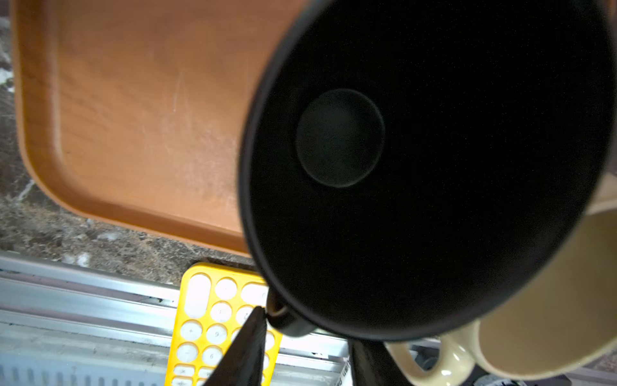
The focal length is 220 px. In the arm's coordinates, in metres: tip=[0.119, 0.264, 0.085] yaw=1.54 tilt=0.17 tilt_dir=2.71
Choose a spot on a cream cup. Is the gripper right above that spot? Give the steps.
Cream cup: at (551, 301)
Going straight down, the gripper lands at: (297, 232)
Error right in the image ~ 0.132 m
Error up in the image ~ -0.009 m
Image right, in the arm's axes = (cos(yaw), sin(yaw)) = (cos(1.54), sin(1.54)) = (0.031, 1.000)
Image up, in the arm's axes = (-sin(yaw), cos(yaw)) = (-1.000, 0.031)
Move = error right * image right + error up * image up = 0.132 * (0.031, 1.000) + (-0.009) * (-1.000, 0.031) = (0.013, 0.132) m
New position = tip + move = (0.119, 0.264) + (0.013, 0.132) = (0.132, 0.396) m
Length of the move = sqrt(0.013**2 + 0.132**2) = 0.133 m
Lined up (within 0.02 m)? 0.133 >= 0.02, so no
